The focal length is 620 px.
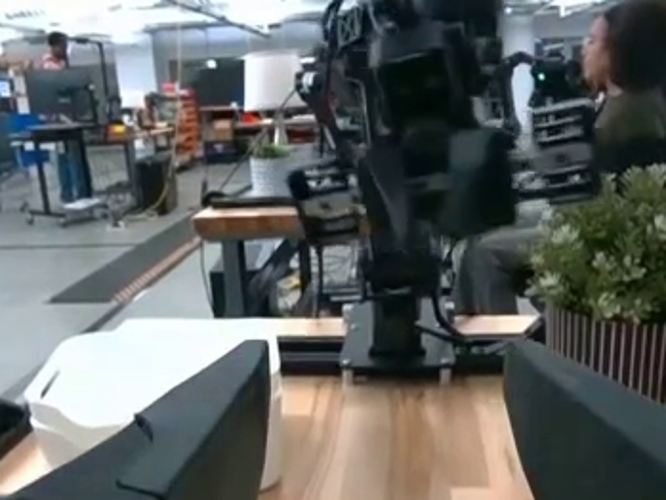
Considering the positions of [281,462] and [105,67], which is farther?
[105,67]

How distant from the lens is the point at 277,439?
0.508 meters

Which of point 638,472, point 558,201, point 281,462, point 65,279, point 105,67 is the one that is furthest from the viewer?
point 105,67

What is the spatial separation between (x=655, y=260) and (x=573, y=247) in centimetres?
6.4

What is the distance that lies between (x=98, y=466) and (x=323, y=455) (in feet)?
1.729

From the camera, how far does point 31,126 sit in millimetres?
5144

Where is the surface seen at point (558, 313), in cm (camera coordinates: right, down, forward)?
(20.2, 5.7, 54.9)

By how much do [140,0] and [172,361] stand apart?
514.0 centimetres

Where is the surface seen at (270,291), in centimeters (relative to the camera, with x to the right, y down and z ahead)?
(-21.8, 14.3, 215.2)

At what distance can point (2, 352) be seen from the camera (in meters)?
2.857

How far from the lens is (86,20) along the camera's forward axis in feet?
16.674

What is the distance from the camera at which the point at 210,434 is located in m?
0.069

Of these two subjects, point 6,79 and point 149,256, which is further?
point 6,79

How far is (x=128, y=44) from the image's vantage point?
16.856 feet

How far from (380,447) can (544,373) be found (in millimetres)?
505

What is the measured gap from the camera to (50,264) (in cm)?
433.5

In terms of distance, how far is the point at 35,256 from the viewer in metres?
4.546

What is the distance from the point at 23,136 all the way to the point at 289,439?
5.297m

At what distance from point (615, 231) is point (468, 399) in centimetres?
23.7

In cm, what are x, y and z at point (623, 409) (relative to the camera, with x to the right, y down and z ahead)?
(3.6, 2.0, 7.6)

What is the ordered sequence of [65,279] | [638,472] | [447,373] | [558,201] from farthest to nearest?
1. [65,279]
2. [447,373]
3. [558,201]
4. [638,472]

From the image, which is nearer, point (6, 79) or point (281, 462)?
point (281, 462)

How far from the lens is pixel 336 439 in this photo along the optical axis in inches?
22.89
